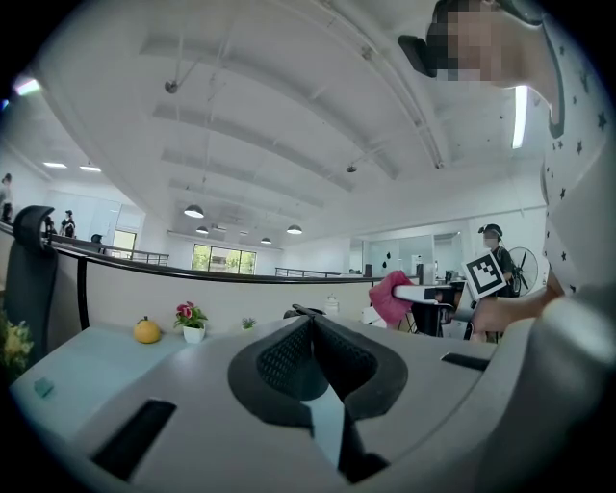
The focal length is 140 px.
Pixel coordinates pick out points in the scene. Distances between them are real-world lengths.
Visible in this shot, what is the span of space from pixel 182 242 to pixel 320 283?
648.7cm

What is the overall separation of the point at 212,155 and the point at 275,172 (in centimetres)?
176.2

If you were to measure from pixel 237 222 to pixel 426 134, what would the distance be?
21.677 feet

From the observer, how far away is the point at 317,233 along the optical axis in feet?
18.284

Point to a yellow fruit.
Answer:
(146, 331)

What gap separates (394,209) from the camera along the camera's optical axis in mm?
3666

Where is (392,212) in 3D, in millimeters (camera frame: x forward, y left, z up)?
(3700, -2303, 903)

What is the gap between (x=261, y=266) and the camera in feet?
19.273

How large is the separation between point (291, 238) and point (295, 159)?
137.66 inches

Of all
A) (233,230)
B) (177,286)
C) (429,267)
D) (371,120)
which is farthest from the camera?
(233,230)

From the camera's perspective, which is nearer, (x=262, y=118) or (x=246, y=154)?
(x=262, y=118)

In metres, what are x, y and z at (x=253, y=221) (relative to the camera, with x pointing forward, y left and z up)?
(6.039, 2.425, 0.984)

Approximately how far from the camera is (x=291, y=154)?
10.357 ft

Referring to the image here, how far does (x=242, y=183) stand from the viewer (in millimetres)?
4010

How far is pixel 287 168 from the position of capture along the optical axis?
3669mm

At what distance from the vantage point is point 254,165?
3499 mm

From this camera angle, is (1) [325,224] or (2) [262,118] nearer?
(2) [262,118]

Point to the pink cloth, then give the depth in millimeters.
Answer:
(391, 297), 226 millimeters

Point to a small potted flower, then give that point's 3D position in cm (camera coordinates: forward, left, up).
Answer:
(192,321), at (39.7, 41.6, -27.1)

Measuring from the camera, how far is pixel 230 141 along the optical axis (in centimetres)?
264.1
